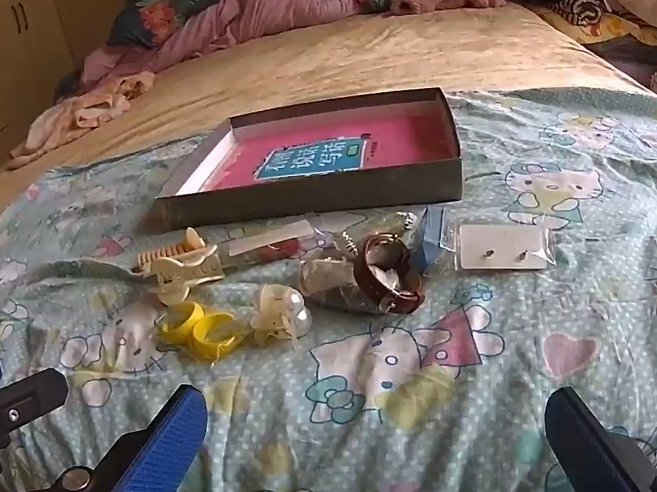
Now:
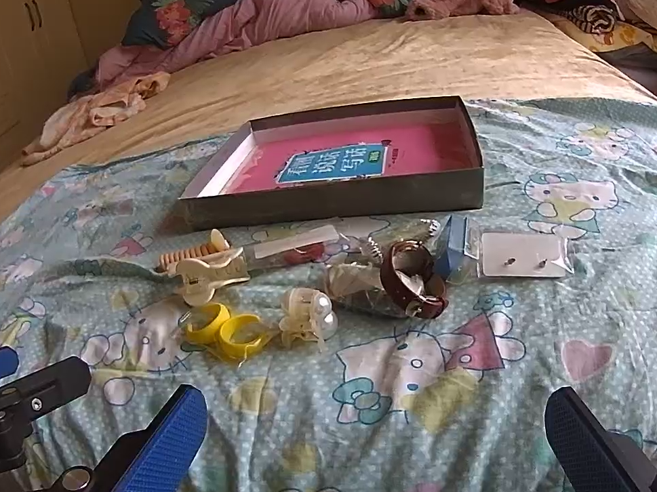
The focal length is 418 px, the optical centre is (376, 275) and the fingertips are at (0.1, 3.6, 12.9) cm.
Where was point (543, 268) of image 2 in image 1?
[523, 259]
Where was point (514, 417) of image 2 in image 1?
[493, 414]
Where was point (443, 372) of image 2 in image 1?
[418, 369]
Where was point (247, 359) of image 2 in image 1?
[221, 358]
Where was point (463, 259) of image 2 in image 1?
[439, 252]
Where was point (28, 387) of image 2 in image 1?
[6, 399]
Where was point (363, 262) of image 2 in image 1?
[337, 257]
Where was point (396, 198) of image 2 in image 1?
[373, 191]
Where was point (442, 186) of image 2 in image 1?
[420, 178]
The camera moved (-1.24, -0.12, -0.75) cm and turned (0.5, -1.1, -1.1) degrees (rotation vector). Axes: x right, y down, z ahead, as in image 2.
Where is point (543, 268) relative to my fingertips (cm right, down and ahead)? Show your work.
Match in image 1: (523, 259)
Lens distortion: too large to triangulate
Depth ≈ 29.6 cm
Right of the camera ≈ 12.5 cm
Down from the camera ≈ -0.5 cm
From the fingertips = (right, down, depth) - fingertips = (12.5, -0.5, 29.6) - (0.1, 3.6, 12.9) = (12.4, -4.1, 16.7) cm
Is that point where the fingertips would close? no
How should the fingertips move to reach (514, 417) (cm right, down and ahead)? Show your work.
Match in image 1: (493, 414)
Lens distortion: too large to triangulate
Depth ≈ 22.2 cm
Right of the camera ≈ 8.0 cm
Down from the camera ≈ 8.2 cm
From the fingertips = (right, down, depth) - fingertips = (8.0, 8.2, 22.2) - (0.1, 3.6, 12.9) = (7.9, 4.6, 9.3) cm
Is that point where the fingertips would close? no
